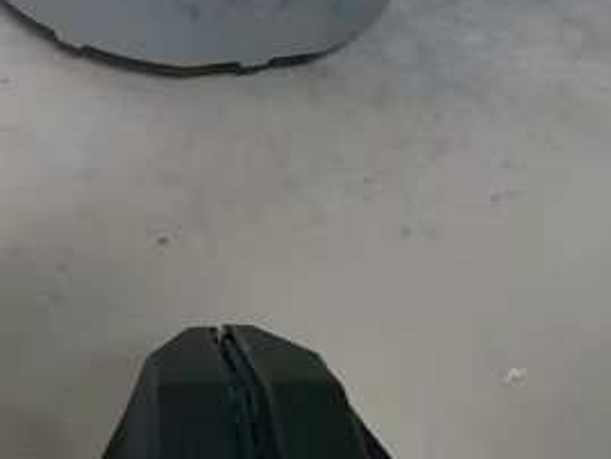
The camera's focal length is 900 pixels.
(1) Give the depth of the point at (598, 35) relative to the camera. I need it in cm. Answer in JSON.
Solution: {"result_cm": 20.4}
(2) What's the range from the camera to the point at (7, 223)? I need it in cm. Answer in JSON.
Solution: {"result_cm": 14.3}
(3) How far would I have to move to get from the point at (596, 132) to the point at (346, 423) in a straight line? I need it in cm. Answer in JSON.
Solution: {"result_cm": 12.8}
